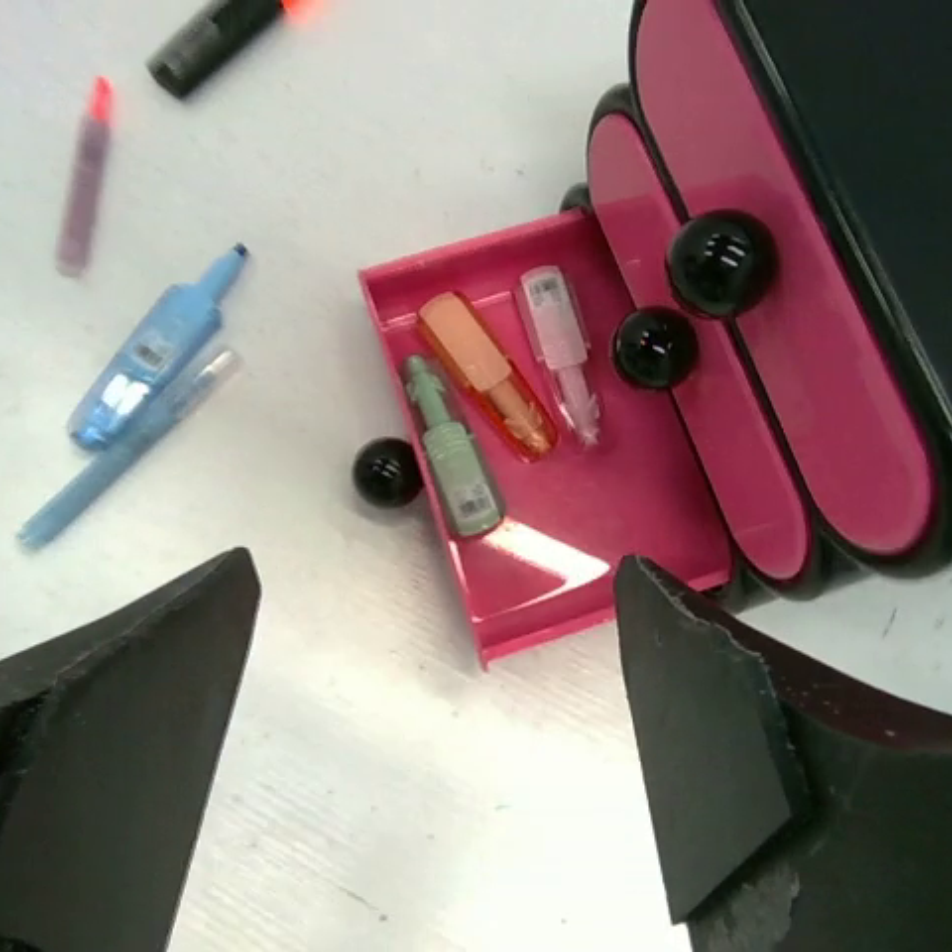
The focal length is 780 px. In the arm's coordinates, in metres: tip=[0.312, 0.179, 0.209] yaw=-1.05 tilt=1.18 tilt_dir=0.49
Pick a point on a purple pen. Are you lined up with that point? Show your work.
Purple pen: pixel (94, 133)
Spot straight below the gripper: (417, 654)
Gap right in the picture ~ -0.164 m
Gap up in the picture ~ 0.241 m
Picture right, in the arm's axes = (cos(yaw), sin(yaw)) = (cos(-1.05), sin(-1.05)) = (0.498, -0.867)
Picture up, in the arm's axes = (-sin(yaw), cos(yaw)) = (0.867, 0.498)
Move = gap right * picture right + gap up * picture up = -0.164 * (0.498, -0.867) + 0.241 * (0.867, 0.498) = (0.127, 0.262) m
New position = tip + move = (0.312, 0.179) + (0.127, 0.262) = (0.439, 0.441) m
Distance to move = sqrt(0.127**2 + 0.262**2) = 0.291 m
Lined up (within 0.02 m)? 0.291 >= 0.02, so no
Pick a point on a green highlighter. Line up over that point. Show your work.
Green highlighter: pixel (459, 475)
Spot straight below the gripper: (417, 654)
Gap right in the picture ~ 0.015 m
Gap up in the picture ~ 0.072 m
Picture right, in the arm's axes = (cos(yaw), sin(yaw)) = (cos(-1.05), sin(-1.05)) = (0.498, -0.867)
Picture up, in the arm's axes = (-sin(yaw), cos(yaw)) = (0.867, 0.498)
Move = gap right * picture right + gap up * picture up = 0.015 * (0.498, -0.867) + 0.072 * (0.867, 0.498) = (0.070, 0.023) m
New position = tip + move = (0.312, 0.179) + (0.070, 0.023) = (0.382, 0.202) m
Distance to move = sqrt(0.070**2 + 0.023**2) = 0.074 m
Lined up before the move (within 0.02 m)? 0.074 >= 0.02, so no
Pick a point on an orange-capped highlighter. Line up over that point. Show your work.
Orange-capped highlighter: pixel (451, 326)
Spot straight below the gripper: (417, 654)
Gap right in the picture ~ 0.010 m
Gap up in the picture ~ 0.141 m
Picture right, in the arm's axes = (cos(yaw), sin(yaw)) = (cos(-1.05), sin(-1.05)) = (0.498, -0.867)
Picture up, in the arm's axes = (-sin(yaw), cos(yaw)) = (0.867, 0.498)
Move = gap right * picture right + gap up * picture up = 0.010 * (0.498, -0.867) + 0.141 * (0.867, 0.498) = (0.127, 0.062) m
New position = tip + move = (0.312, 0.179) + (0.127, 0.062) = (0.439, 0.241) m
Distance to move = sqrt(0.127**2 + 0.062**2) = 0.141 m
Lined up before the move (within 0.02 m)? 0.141 >= 0.02, so no
